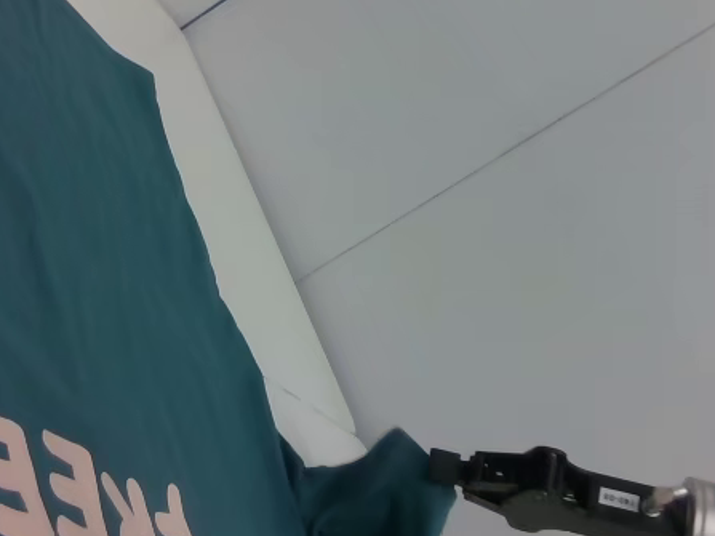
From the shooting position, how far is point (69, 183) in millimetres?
557

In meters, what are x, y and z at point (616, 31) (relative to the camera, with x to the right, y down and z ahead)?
(0.263, -0.241, 1.003)

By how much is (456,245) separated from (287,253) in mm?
182

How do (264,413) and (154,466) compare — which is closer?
(154,466)

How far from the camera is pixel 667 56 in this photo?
0.98 metres

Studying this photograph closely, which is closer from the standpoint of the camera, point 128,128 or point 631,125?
point 128,128

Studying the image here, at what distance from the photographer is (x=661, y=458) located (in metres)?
0.84

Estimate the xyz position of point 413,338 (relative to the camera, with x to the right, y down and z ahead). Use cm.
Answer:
(5.5, 6.9, 95.8)

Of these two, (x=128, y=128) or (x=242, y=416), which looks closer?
(x=242, y=416)

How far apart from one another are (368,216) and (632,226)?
0.862 ft

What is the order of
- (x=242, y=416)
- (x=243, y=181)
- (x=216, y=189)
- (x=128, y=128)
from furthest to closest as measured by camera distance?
(x=243, y=181) → (x=216, y=189) → (x=128, y=128) → (x=242, y=416)

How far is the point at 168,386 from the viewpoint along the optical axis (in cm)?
53.5

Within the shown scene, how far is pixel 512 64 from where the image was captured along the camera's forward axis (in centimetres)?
102.5

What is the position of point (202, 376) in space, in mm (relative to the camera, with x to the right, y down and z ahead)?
(-94, 66, 590)

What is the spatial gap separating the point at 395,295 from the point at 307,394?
19.1 cm

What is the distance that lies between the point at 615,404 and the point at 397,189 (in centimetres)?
31.0

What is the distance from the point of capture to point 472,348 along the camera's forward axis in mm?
936

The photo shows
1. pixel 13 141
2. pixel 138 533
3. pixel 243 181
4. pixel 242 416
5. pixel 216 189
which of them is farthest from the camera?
pixel 243 181

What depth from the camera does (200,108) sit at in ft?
3.36

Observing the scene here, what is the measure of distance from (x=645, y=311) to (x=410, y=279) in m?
0.23

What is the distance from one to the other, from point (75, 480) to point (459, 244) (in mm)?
631

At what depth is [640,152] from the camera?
953 millimetres

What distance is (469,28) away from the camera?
105.4 centimetres
